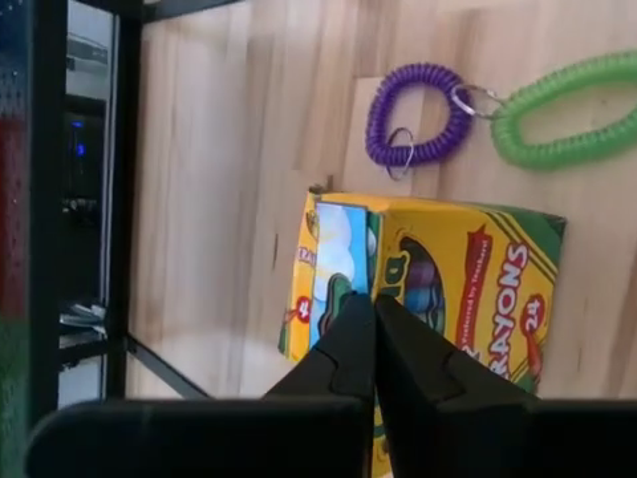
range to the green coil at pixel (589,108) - 15 centimetres
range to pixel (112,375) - 44 centimetres
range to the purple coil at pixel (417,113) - 20 centimetres
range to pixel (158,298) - 38 centimetres
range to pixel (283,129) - 26 centimetres
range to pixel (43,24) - 15 centimetres
